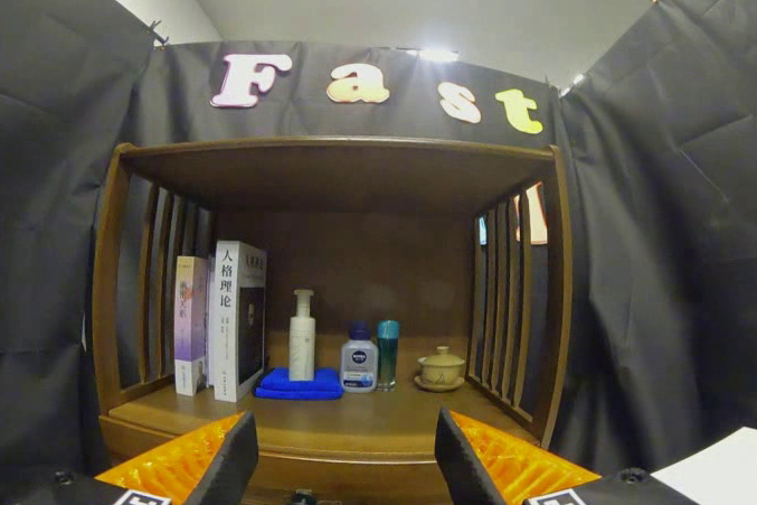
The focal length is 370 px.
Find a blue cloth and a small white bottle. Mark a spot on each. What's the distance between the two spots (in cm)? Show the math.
Blue cloth: pixel (277, 387), depth: about 53.5 cm
Small white bottle: pixel (357, 354), depth: about 58.2 cm
Offset across the image: about 13.4 cm
Depth offset = 58.2 - 53.5 = 4.7 cm
Distance = sqrt(offset across the image^2 + depth offset^2) = sqrt(13.4^2 + 4.7^2) = 14.2 cm
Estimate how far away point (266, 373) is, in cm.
61.8
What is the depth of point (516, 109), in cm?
133.0
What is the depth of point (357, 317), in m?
0.701
